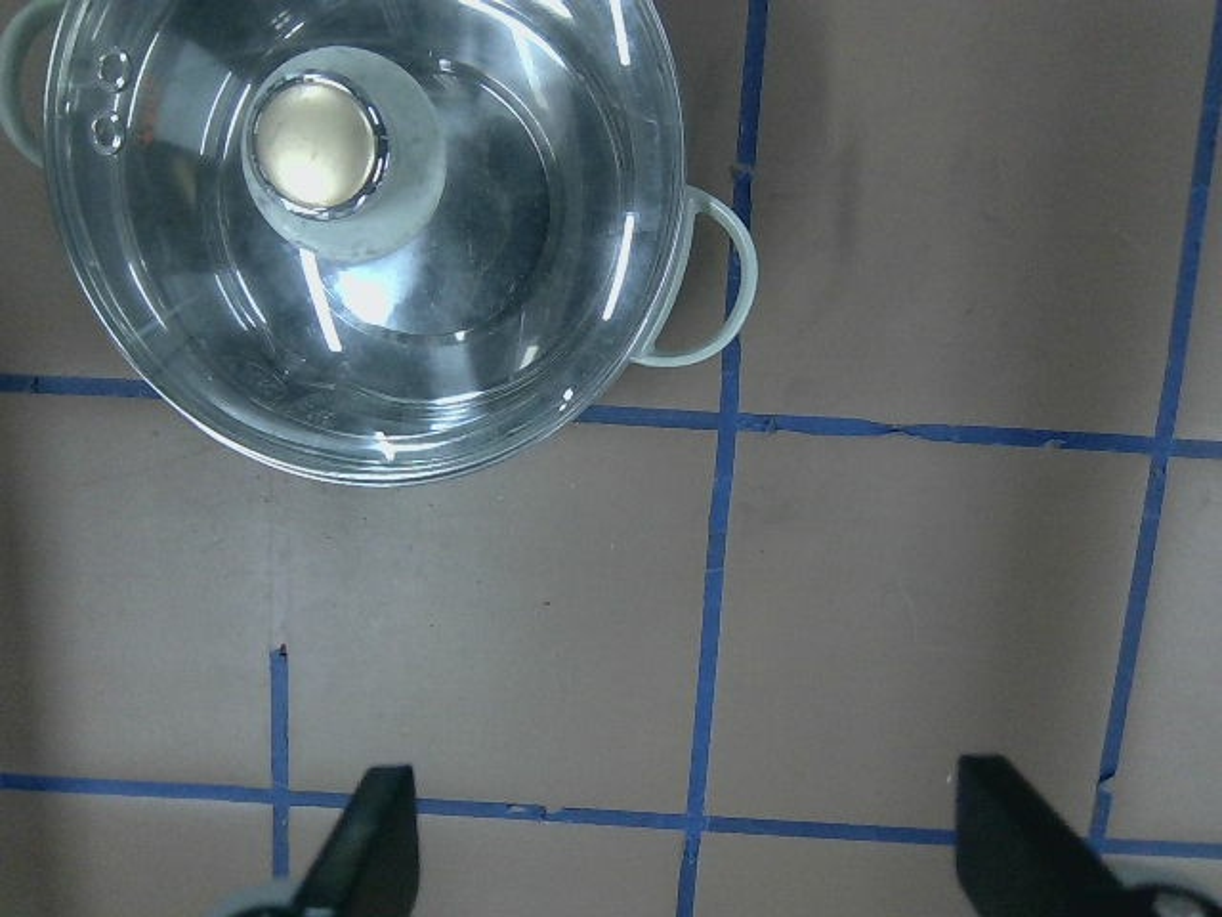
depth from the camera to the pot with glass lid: 0.295m
